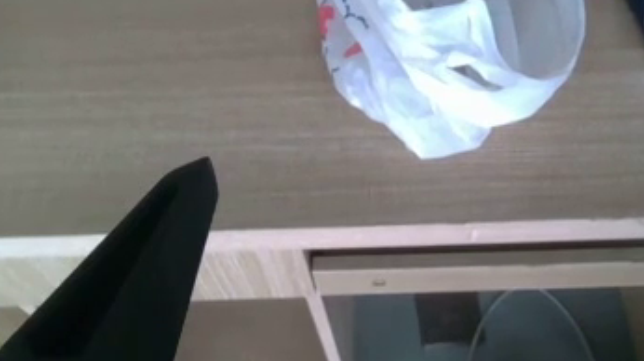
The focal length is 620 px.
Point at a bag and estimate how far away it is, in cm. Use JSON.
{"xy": [451, 69], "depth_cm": 35.9}
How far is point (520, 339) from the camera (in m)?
1.080
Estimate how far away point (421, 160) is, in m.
0.437
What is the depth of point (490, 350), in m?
1.070
